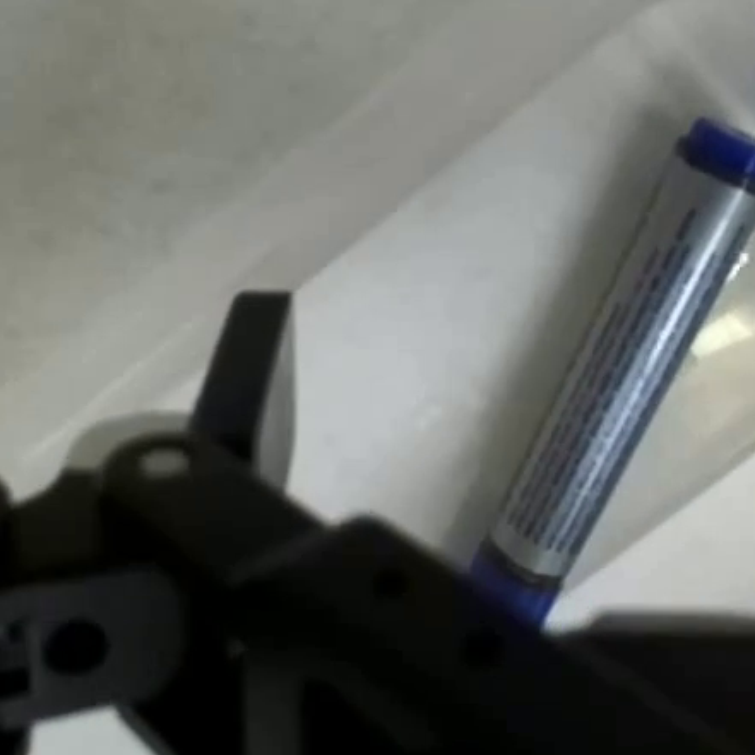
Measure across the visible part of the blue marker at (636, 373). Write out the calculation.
True size ~ 1.7 cm
Edges: (583, 347), (666, 388)
Size in pixels = sqrt((666 - 583)**2 + (388 - 347)**2) = 93 px
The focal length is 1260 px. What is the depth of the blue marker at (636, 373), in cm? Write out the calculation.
Depth = focal length * true size / size in pixels = 1260 * 1.7 / 93 = 23.0 cm
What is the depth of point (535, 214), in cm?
23.6
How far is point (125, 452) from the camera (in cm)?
11.5
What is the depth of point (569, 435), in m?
0.24
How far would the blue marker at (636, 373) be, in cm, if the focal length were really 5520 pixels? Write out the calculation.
Depth = focal length * true size / size in pixels = 5520 * 1.7 / 93 = 100.9 cm
